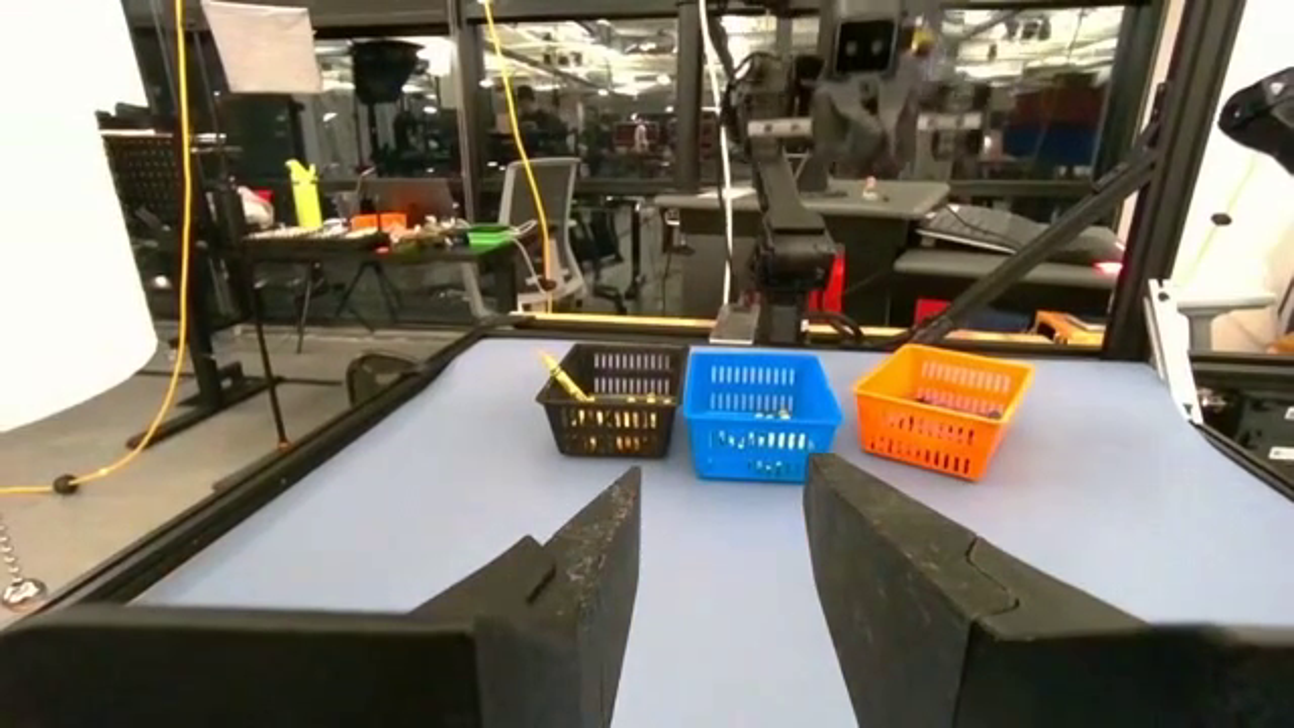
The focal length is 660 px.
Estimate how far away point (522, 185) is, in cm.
260.6
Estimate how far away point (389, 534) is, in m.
0.420
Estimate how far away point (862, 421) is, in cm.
51.5
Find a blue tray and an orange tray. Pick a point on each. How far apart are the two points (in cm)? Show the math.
Blue tray: at (738, 385), depth ≈ 59.7 cm
Orange tray: at (967, 387), depth ≈ 59.2 cm
Offset in the image plane ≈ 20.7 cm
Depth offset = 59.7 - 59.2 = 0.5 cm
Total distance = √(offset in the image plane² + depth offset²) = √(20.7² + 0.5²) = 20.7 cm
